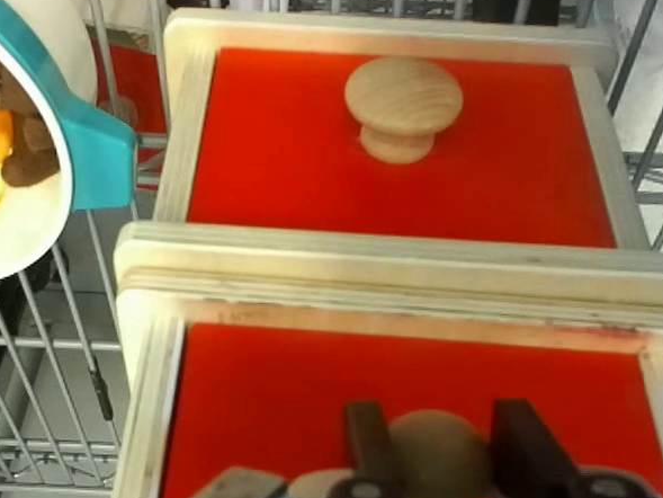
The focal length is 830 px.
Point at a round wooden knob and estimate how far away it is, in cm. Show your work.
Pixel: (404, 92)
Edges: (363, 145), (432, 63)
Size in the image = √((432 - 363)² + (145 - 63)²) = 107 px
Real size ≈ 3.0 cm
Distance = focal length × real size / size in the image = 830 × 3.0 / 107 = 23.3 cm
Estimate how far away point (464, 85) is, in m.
0.257
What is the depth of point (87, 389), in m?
0.479
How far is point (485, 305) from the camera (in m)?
0.200
